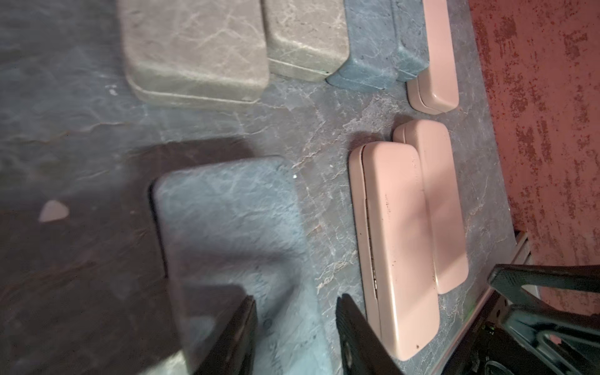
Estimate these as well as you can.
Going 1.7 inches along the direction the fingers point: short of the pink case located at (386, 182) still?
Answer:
Yes
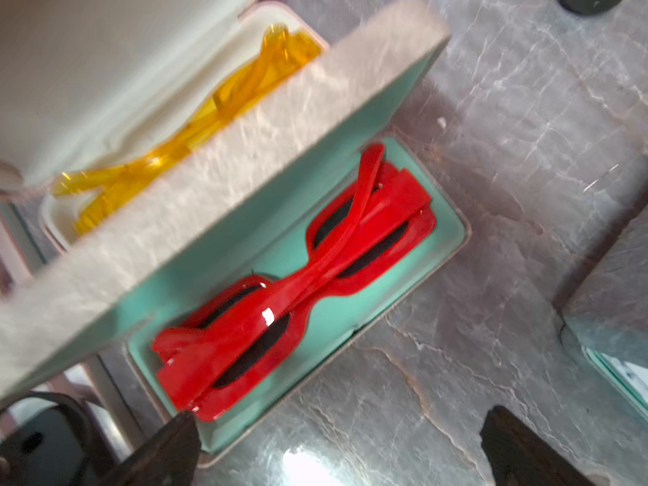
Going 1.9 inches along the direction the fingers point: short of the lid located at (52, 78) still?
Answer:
Yes
